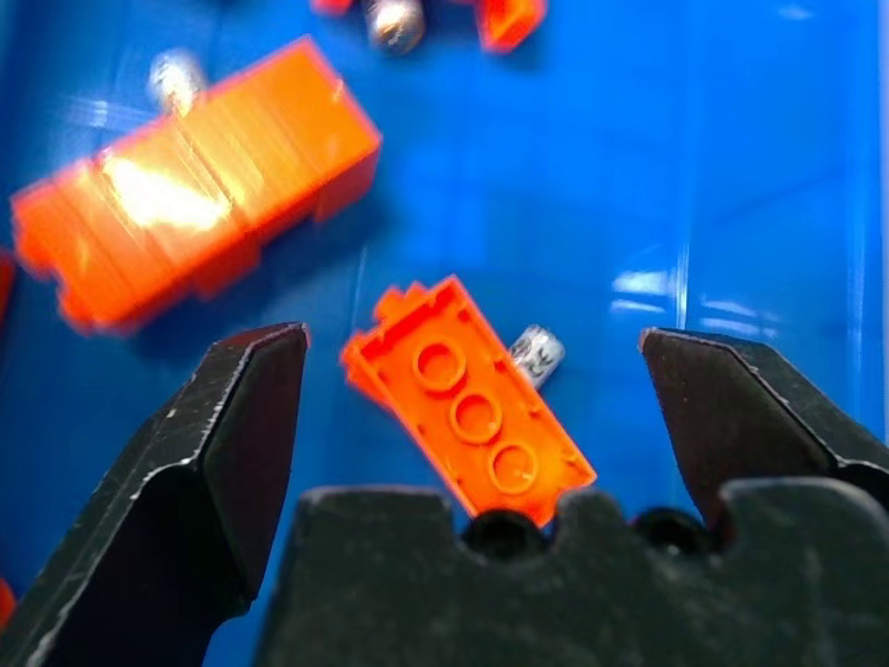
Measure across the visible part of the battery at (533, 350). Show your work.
Physical span ~ 1.3 cm
Edges: (519, 336), (553, 370)
Span in pixels = sqrt((553 - 519)**2 + (370 - 336)**2) = 48 px
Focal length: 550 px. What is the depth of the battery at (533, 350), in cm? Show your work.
Depth = focal length * physical span / span in pixels = 550 * 1.3 / 48 = 14.9 cm
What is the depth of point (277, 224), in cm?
12.5
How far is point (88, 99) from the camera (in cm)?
13.8
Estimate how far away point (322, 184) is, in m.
0.123
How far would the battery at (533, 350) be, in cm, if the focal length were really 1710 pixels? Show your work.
Depth = focal length * physical span / span in pixels = 1710 * 1.3 / 48 = 46.3 cm
